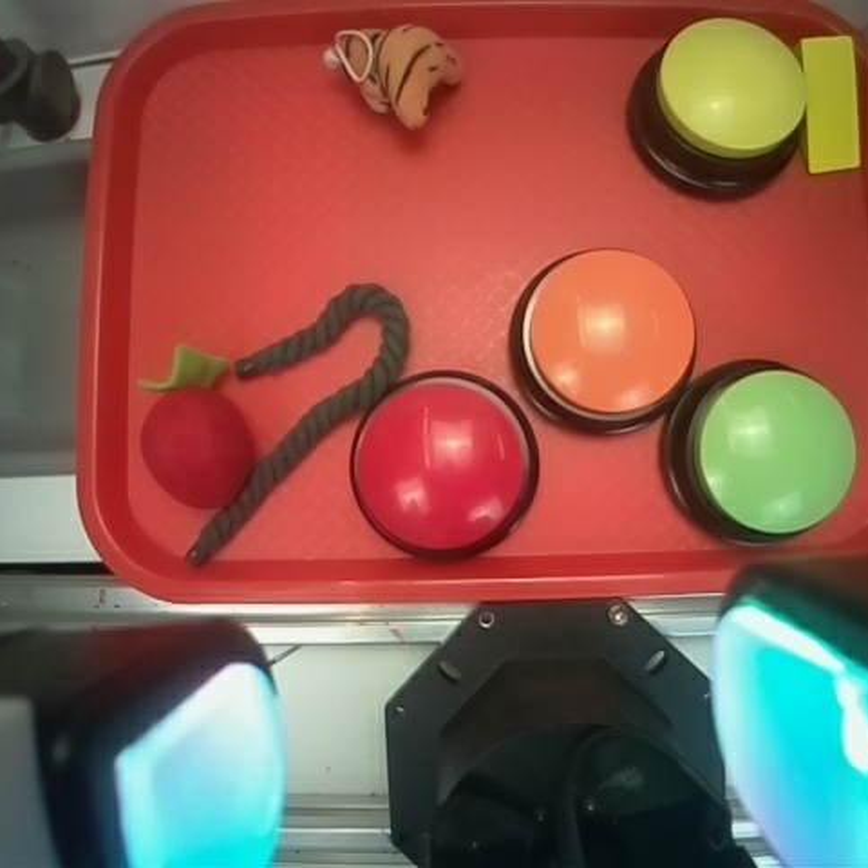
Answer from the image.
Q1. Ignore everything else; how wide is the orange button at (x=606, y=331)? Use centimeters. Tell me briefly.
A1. Measured across, the orange button at (x=606, y=331) comes to 7.5 centimeters.

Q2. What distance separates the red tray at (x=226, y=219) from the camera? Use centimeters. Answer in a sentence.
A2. The z-distance from the camera to the red tray at (x=226, y=219) is 28.8 centimeters.

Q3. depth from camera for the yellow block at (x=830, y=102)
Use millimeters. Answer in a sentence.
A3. In this image, the depth of the yellow block at (x=830, y=102) is roughly 292 millimeters.

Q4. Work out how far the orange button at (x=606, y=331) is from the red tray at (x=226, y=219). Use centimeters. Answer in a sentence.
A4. Taking depth into account, the orange button at (x=606, y=331) and the red tray at (x=226, y=219) are 19.4 centimeters apart.

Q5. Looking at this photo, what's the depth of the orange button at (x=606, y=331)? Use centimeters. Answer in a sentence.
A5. The z-distance from the camera to the orange button at (x=606, y=331) is 25.6 centimeters.

